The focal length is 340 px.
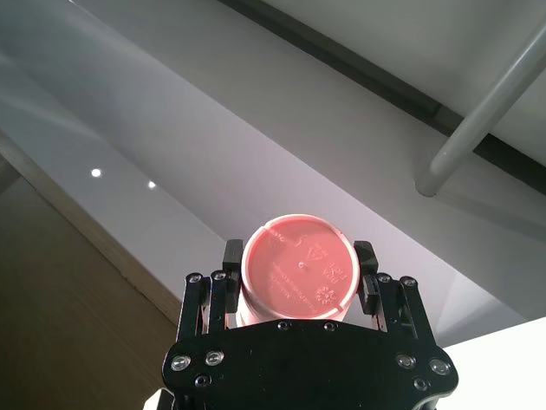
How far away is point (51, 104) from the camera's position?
141.1cm

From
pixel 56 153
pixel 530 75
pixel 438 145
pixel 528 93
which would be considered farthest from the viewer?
pixel 56 153

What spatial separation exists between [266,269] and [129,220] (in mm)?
1120

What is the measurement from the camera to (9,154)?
1249mm

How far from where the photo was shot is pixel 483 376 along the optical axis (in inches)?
19.86

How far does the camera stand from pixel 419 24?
0.759 metres

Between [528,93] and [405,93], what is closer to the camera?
[528,93]

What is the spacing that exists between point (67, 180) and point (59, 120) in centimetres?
32.2

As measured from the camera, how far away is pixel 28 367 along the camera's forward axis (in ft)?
3.133

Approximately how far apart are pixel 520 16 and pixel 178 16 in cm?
82.3

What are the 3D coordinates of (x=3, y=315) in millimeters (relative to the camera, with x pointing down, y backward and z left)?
(330, -1014, 807)

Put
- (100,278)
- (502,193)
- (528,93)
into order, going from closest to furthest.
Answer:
(528,93) < (502,193) < (100,278)

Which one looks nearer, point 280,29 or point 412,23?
point 412,23

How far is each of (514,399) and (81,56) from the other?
51.26 inches

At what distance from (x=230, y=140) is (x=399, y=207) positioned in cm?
41.1

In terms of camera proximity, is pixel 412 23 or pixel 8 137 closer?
pixel 412 23

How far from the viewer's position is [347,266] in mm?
161

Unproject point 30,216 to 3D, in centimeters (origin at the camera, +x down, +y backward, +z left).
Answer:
(3.9, -118.0, 84.2)

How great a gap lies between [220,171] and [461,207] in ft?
1.921

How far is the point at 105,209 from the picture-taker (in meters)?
1.177

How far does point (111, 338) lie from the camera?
3.361 feet

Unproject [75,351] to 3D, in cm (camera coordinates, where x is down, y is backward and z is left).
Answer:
(43.1, -99.2, 58.0)

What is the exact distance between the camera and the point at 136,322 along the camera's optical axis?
1060mm
